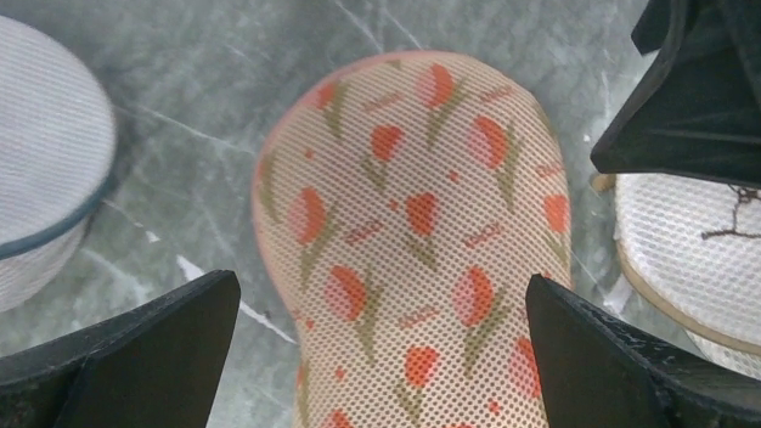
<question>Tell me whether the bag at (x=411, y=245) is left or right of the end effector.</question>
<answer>right</answer>
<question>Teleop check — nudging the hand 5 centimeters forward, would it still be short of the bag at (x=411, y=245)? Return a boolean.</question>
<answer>true</answer>
